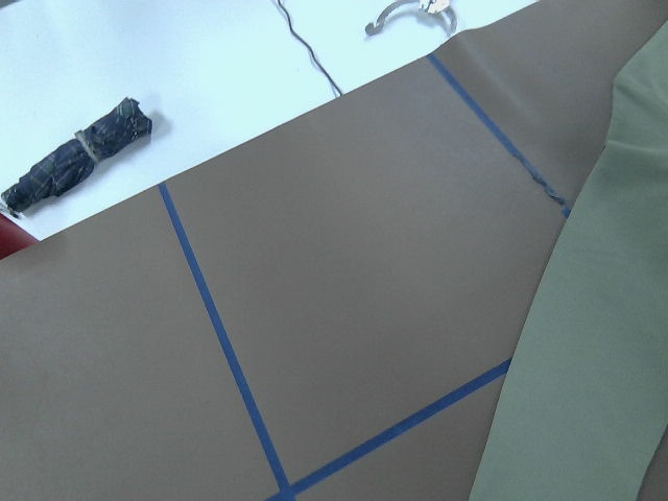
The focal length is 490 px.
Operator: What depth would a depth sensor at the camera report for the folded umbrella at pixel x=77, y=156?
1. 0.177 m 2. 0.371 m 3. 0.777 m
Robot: 3.
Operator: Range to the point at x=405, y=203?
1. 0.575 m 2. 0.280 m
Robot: 1.
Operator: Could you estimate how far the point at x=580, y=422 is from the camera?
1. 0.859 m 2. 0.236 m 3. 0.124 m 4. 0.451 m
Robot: 4.
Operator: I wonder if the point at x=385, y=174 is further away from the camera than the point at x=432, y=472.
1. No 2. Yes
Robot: 2.
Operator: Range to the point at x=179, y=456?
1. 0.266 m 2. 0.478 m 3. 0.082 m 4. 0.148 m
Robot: 2.
